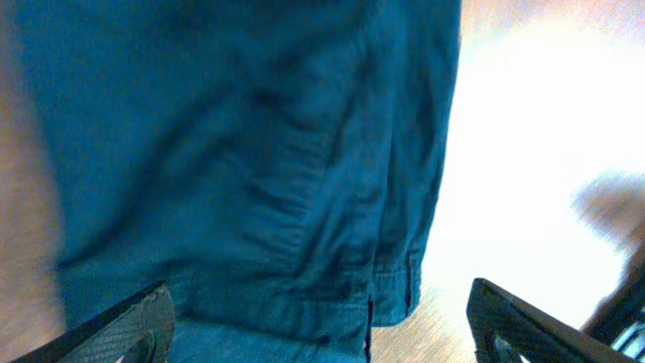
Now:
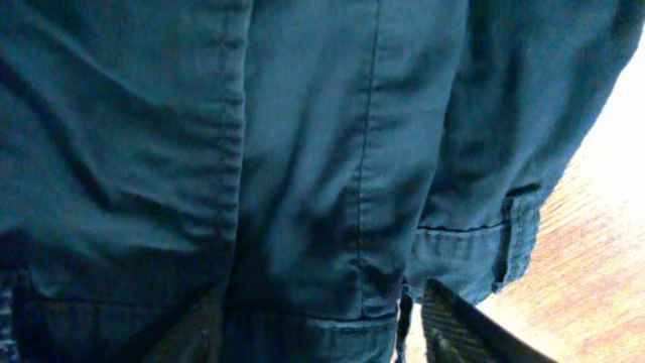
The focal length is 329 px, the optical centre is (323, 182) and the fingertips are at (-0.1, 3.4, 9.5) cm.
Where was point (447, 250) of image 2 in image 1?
[384, 285]
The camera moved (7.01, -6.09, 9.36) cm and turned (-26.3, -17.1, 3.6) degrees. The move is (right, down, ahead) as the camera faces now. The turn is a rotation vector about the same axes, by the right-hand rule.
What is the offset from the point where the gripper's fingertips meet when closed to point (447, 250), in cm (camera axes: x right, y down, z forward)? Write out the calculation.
Match in image 1: (384, 285)
Lens distortion: small
Without the rotation = (384, 285) rotated by (26.3, 17.1, -3.6) degrees = (495, 124)
Shift in y = 124 - 250 = -126 px
Pixels from centre = 124 - 182 = -58 px
Depth = (focal length × move down - pixels from centre × move ahead) / shift = (329 × (-6.09) - (-58) × 9.36) / (-126) = (-2003.61 - (-542.88)) / (-126) = -1460.73 / (-126) = 11.6 cm
Right of the camera = (x - centre x) × depth / focal length = (447 - 323) × 11.6 / 329 = 4.4 cm
Down from the camera = (y - centre y) × depth / focal length = (250 - 182) × 11.6 / 329 = 2.4 cm
Offset = (right, down, depth) - fingertips = (4.4, 2.4, 11.6) - (-0.1, 3.4, 9.5) = (4.5, -1.0, 2.1) cm
Between the fingers? no
